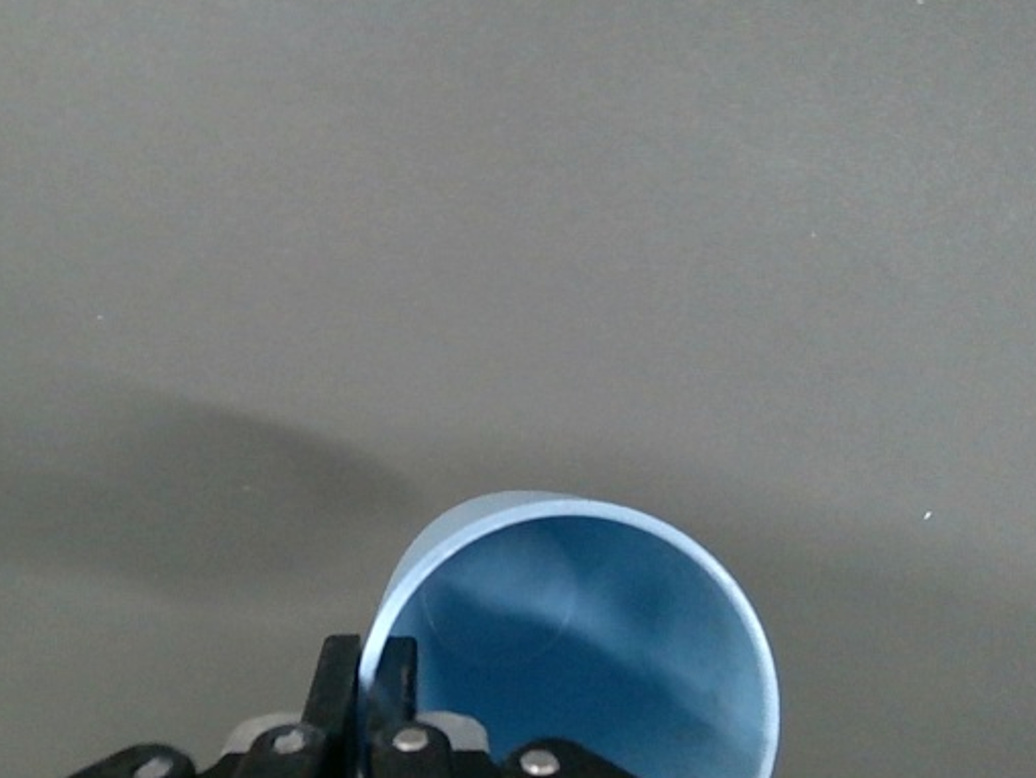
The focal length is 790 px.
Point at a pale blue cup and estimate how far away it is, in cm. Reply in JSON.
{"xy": [566, 618], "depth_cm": 23.0}
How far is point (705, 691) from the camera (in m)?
0.17
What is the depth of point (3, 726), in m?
0.34
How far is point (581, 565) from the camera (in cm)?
22.8
